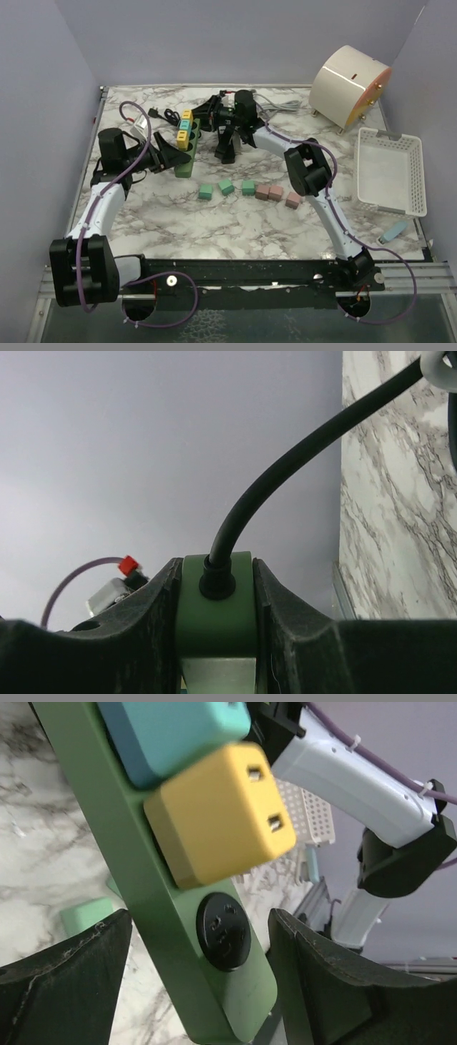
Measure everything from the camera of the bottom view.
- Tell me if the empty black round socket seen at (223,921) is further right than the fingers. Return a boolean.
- True
